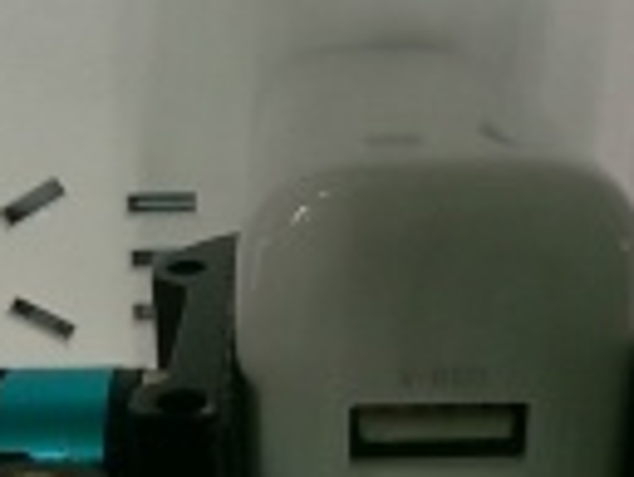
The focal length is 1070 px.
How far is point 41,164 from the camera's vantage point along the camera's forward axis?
121 millimetres

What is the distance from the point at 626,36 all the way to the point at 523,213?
50 millimetres

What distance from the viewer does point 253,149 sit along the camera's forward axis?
11.4 cm

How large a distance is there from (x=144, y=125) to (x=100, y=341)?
0.026m

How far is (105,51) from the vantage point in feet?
0.388

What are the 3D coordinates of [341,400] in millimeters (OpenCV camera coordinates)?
(2, 13, 86)

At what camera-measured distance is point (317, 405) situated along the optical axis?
0.282 feet

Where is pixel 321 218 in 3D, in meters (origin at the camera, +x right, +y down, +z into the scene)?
(0.000, -0.001, 0.083)

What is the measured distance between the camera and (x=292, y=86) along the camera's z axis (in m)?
0.118

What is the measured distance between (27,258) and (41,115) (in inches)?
0.65

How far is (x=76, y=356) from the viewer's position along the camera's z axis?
126 millimetres

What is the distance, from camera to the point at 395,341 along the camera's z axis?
85 mm

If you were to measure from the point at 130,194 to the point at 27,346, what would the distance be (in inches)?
0.88

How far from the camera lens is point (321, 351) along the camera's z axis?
8.5cm

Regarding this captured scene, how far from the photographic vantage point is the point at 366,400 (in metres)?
0.086

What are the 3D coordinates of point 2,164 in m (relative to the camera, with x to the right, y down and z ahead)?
(-0.035, -0.008, 0.120)
